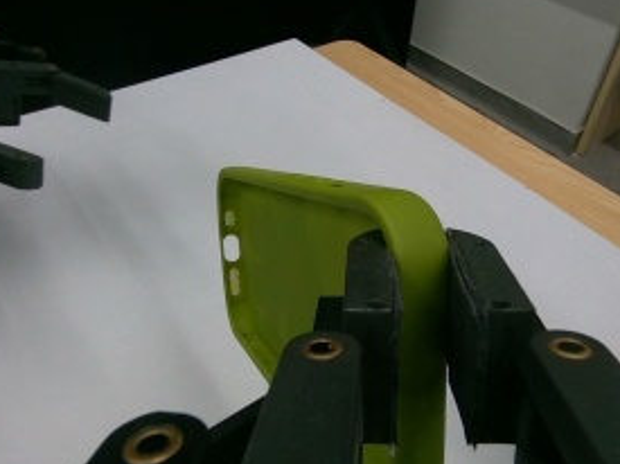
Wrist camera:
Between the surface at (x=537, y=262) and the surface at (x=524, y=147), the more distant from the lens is the surface at (x=524, y=147).
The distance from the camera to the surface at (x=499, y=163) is 0.522 meters.
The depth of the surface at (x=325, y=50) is 0.718 meters.
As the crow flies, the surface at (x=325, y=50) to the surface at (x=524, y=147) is 0.328 meters.
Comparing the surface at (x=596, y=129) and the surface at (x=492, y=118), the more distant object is the surface at (x=492, y=118).
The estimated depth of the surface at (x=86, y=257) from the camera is 0.417 meters.
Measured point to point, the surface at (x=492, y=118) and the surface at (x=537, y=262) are 1.475 meters apart.
